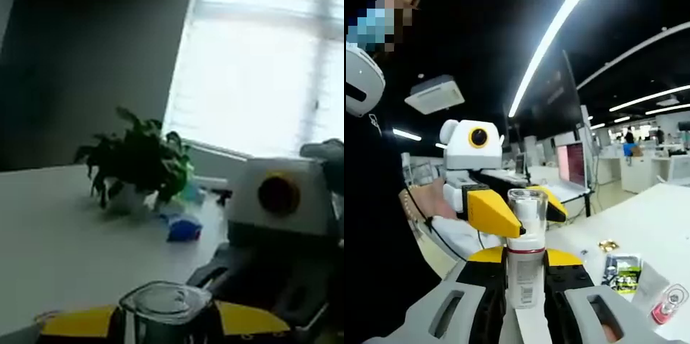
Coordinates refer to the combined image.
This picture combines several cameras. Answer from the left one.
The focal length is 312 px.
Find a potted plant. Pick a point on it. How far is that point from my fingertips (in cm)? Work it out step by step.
Where the fingertips would meet: pixel (160, 283), depth ≈ 12.4 cm
Potted plant: pixel (131, 164), depth ≈ 103.2 cm
Forward = object depth − fingertip depth = 103.2 − 12.4 = 90.8 cm
Right of the fingertips ≈ -11.3 cm
Down from the fingertips ≈ -4.8 cm
Total distance = √(forward² + right² + down²) = √(90.8² + (-11.3)² + (-4.8)²) = 91.6 cm
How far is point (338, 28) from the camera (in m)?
2.003
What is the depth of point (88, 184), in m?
1.366
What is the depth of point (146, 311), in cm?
9.8
